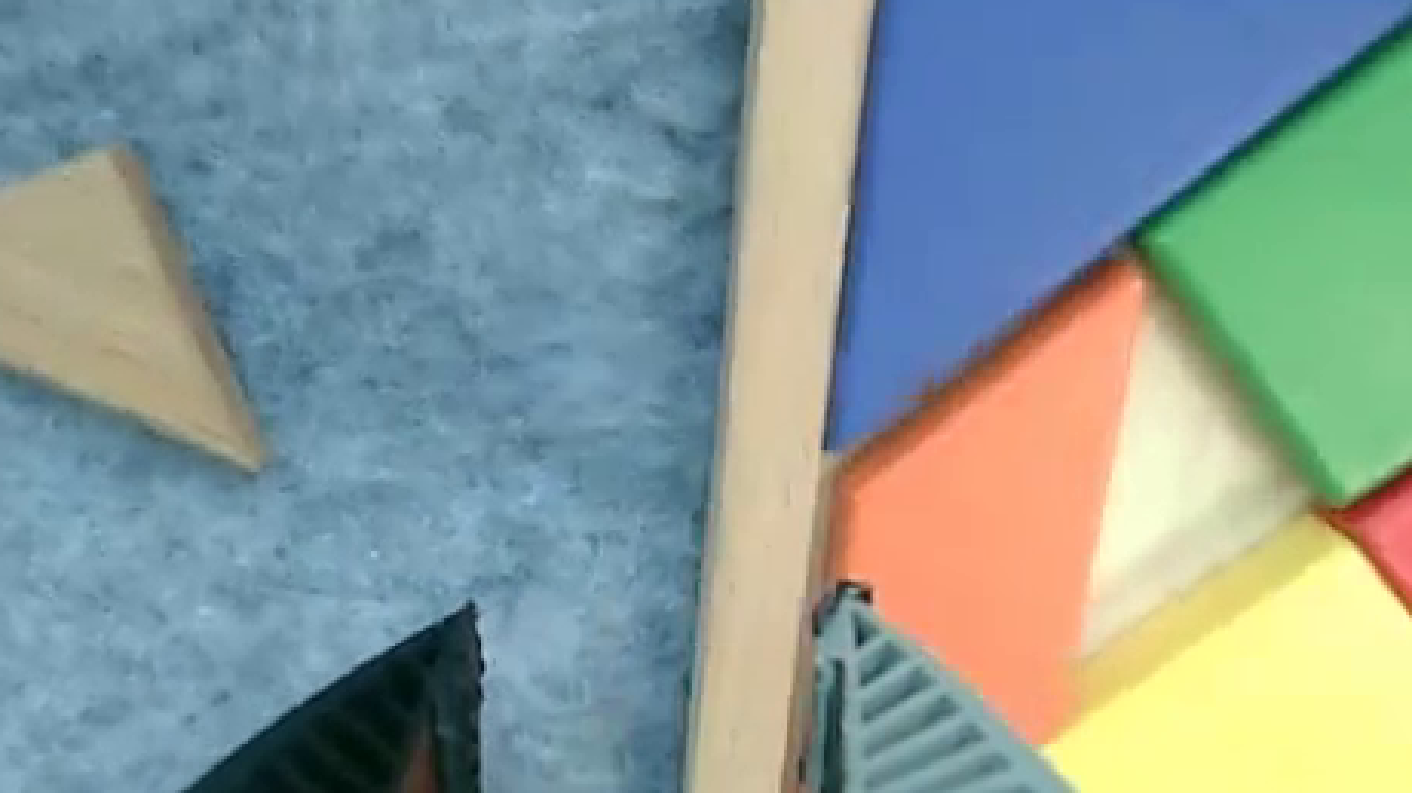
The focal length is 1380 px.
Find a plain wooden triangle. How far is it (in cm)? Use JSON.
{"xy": [53, 298], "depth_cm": 13.2}
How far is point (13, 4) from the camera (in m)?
0.132
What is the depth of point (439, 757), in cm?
12.0
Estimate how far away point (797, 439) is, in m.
0.136
